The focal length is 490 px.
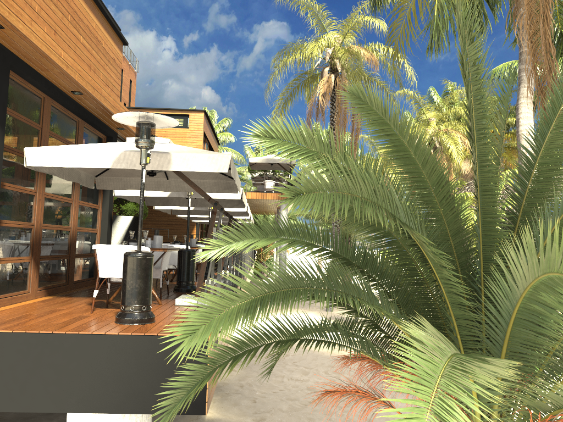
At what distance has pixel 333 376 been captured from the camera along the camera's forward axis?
33.3 ft

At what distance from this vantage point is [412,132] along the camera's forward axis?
15.3 ft

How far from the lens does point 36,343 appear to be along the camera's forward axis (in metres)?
4.39

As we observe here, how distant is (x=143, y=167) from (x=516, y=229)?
12.0 ft

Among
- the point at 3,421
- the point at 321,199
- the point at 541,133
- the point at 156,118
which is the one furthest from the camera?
the point at 3,421

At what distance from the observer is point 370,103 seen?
16.5ft

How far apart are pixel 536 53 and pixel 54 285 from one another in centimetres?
720

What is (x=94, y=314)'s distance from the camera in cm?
548

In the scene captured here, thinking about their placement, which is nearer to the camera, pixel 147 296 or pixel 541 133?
pixel 541 133

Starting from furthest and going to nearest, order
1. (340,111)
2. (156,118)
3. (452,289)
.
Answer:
1. (340,111)
2. (156,118)
3. (452,289)

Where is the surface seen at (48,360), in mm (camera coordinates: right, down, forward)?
(-2099, 1431, 4383)

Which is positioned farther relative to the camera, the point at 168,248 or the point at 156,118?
the point at 168,248

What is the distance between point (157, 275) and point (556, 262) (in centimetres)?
570

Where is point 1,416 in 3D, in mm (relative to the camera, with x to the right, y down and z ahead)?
(-3951, 3036, 6876)

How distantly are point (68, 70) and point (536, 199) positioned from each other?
18.6ft

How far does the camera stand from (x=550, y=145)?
3.83 m

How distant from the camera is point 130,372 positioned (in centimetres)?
440

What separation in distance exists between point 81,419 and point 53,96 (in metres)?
4.47

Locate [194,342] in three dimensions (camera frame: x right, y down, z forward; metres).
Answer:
(-0.54, 0.87, 3.03)

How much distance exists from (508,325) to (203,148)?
22130 mm

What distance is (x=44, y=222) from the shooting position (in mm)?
6970

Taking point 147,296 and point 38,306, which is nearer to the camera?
point 147,296

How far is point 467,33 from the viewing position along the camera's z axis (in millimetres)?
2885
